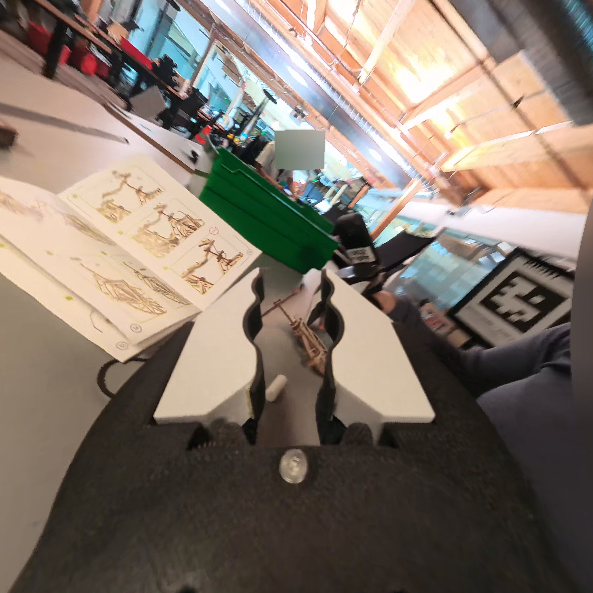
What's the distance to the point at (578, 179) from the camera position?
Answer:
The depth is 348.4 cm.
Can you tell if the point at (74, 543) is more than 2.1 cm away from the camera? Yes or no?
Answer:
yes
What's the distance to the point at (35, 406) from the camera position?
Answer:
Roughly 10.6 cm from the viewpoint.
What is the depth separation between the point at (13, 338) and the point at (215, 11), the farther of the two?
Answer:
Roughly 448.4 cm.
In this picture, how far from the camera is the point at (319, 2)?
Answer:
Roughly 390.5 cm.
Does the point at (146, 383) fall at a range of less than 9.5 cm from the camera? Yes or no?
Answer:
yes
